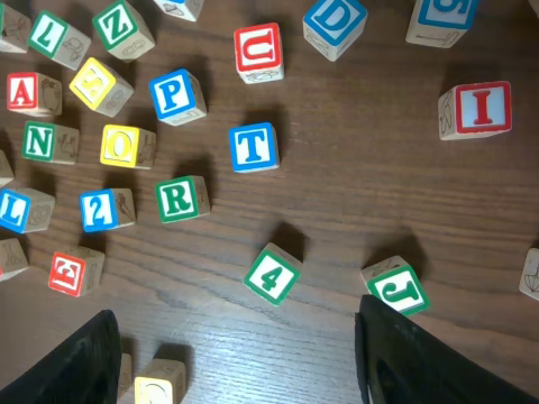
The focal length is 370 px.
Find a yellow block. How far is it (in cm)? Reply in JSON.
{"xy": [92, 83], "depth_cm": 27.6}
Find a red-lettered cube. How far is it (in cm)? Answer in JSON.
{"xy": [474, 106], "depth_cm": 21.6}
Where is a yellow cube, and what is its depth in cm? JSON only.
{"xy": [127, 141], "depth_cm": 27.0}
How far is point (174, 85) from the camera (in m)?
0.260
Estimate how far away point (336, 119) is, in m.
0.264
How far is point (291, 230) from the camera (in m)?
0.274
